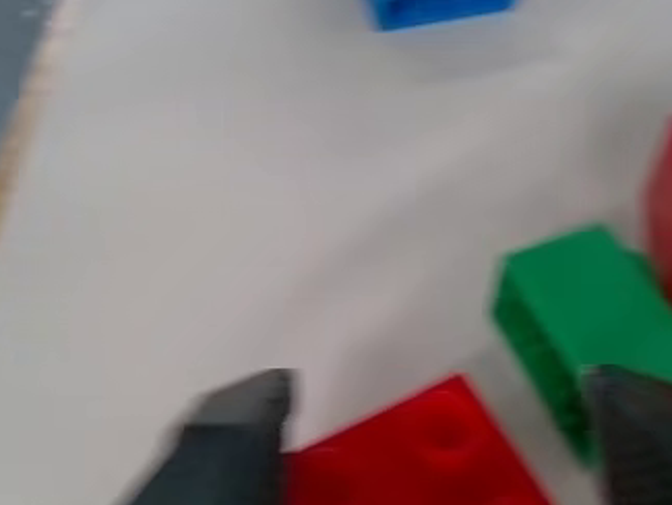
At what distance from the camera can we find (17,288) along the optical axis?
0.487ft

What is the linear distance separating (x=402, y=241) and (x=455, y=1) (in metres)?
0.066

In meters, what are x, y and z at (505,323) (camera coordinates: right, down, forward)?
(0.028, 0.012, 0.131)

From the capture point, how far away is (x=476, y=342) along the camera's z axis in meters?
0.134

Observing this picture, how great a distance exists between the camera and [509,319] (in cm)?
12.9

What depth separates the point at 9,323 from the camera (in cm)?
14.4

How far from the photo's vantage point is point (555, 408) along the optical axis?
12.2cm

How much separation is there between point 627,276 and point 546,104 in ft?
0.188

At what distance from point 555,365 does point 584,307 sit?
0.033 ft

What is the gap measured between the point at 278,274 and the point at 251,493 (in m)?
0.076

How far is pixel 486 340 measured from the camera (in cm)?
13.3

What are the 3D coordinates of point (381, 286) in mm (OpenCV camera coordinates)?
(8, 6, 142)

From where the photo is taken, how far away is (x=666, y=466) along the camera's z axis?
0.235 ft

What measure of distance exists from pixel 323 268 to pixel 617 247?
5.0cm

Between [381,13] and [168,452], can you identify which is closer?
[168,452]

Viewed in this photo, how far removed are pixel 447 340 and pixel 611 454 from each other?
5.2 centimetres

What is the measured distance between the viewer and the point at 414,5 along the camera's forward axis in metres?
0.183

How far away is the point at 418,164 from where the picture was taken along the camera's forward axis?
0.522ft

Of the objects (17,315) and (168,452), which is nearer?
(168,452)

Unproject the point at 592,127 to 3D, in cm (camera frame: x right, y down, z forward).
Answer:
(5.1, -2.5, 16.2)
